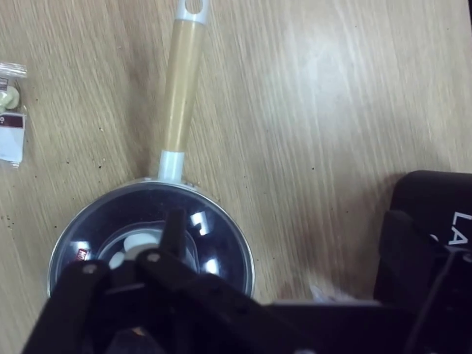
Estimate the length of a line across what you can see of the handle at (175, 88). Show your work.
True size ≈ 2.4 cm
Opposite edges: (165, 86), (195, 92)
Size in pixels = √((195 - 165)² + (92 - 86)²) = 31 px
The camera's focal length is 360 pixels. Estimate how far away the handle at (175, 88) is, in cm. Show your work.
Depth = focal length · true size / size in pixels = 360 · 2.4 / 31 = 27.9 cm
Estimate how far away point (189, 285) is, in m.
0.094
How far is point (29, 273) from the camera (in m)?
0.367
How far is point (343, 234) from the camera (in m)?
0.399
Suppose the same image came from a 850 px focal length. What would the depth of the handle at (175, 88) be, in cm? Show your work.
Depth = focal length · true size / size in pixels = 850 · 2.4 / 31 = 65.8 cm
